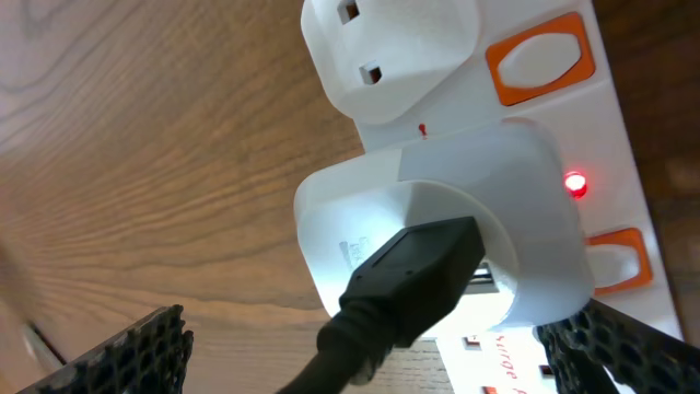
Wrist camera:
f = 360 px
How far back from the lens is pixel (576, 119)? That's 8.3cm.
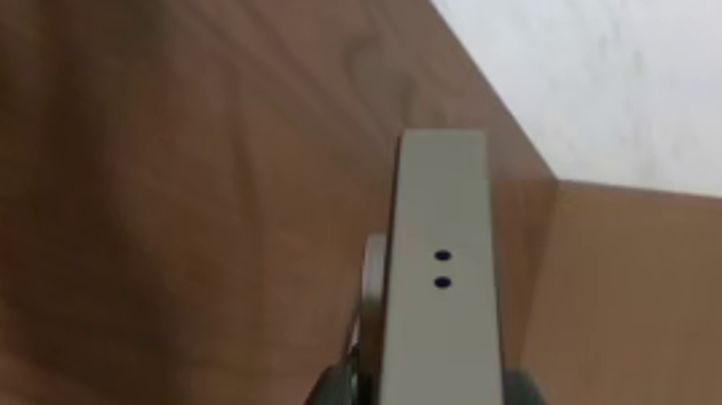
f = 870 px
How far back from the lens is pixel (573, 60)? That's 73.7cm.
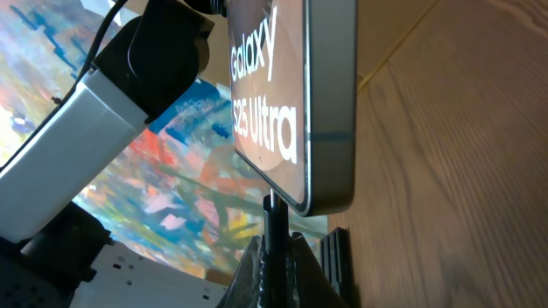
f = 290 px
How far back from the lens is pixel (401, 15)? That's 60.4cm.
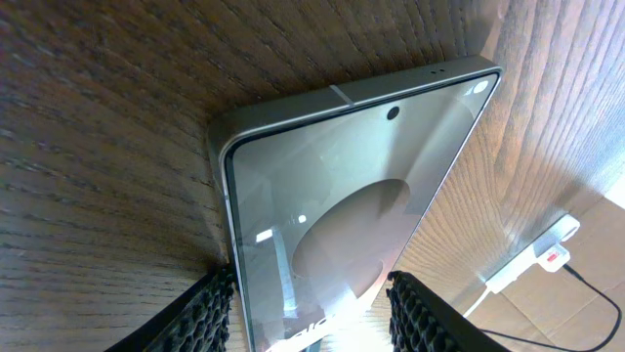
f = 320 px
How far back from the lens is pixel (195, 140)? That's 6.2cm.
